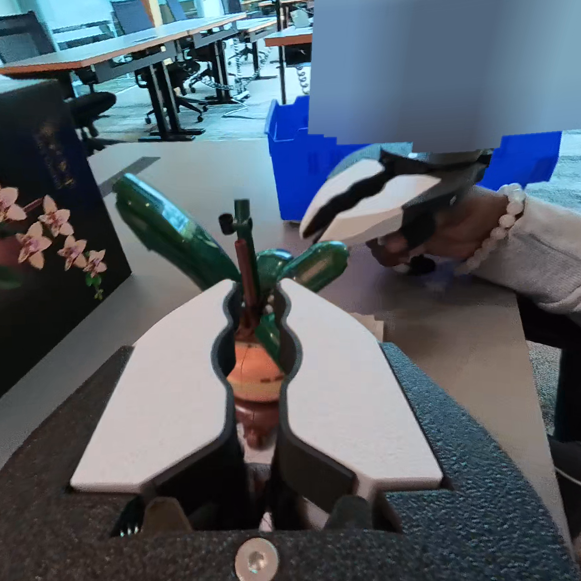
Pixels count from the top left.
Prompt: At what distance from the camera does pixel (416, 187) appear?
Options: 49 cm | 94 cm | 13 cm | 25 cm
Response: 25 cm

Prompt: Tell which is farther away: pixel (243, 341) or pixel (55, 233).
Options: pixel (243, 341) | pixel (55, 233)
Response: pixel (55, 233)

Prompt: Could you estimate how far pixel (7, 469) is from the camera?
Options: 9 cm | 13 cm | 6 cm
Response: 6 cm

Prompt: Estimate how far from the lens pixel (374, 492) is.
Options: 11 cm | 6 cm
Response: 6 cm

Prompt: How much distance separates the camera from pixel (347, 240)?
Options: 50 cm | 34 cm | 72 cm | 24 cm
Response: 24 cm

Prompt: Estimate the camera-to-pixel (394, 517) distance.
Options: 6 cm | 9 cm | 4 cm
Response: 6 cm

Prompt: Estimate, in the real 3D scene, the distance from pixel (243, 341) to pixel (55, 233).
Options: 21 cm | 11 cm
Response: 21 cm

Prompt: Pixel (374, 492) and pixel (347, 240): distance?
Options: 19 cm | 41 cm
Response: 19 cm

